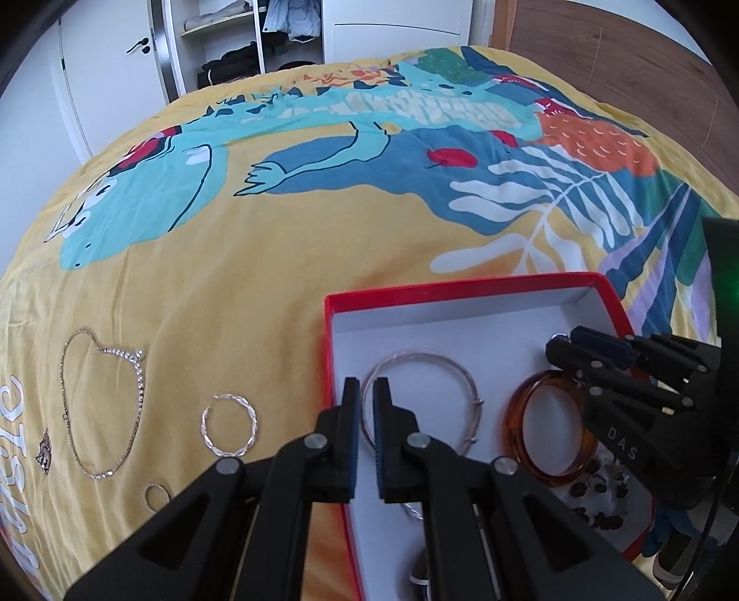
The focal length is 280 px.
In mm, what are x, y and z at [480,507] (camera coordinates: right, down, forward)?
(32, 54, 60)

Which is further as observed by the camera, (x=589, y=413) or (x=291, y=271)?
(x=291, y=271)

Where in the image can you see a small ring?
[154,495]

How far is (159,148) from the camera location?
14.39 inches

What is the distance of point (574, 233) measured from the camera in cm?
21.2

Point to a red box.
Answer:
[329,333]

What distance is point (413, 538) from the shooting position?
0.359ft

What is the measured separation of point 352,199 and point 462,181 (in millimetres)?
121

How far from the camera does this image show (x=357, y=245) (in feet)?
0.669

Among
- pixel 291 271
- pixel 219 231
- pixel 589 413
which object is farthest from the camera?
pixel 219 231

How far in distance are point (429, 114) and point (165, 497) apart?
0.556m

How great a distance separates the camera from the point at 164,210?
0.822 ft

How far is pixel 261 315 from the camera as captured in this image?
177 mm

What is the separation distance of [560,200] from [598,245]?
0.080 m

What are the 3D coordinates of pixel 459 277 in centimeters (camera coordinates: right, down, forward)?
(6.4, -2.3, 18.6)

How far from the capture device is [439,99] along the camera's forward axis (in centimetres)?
43.8

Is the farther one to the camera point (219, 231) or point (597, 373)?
point (219, 231)

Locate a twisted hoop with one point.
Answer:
[229, 425]

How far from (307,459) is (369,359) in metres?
0.096

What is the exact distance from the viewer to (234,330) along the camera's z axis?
172mm

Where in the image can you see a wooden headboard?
(623, 50)

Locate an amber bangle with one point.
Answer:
(517, 415)

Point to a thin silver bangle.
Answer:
[464,370]
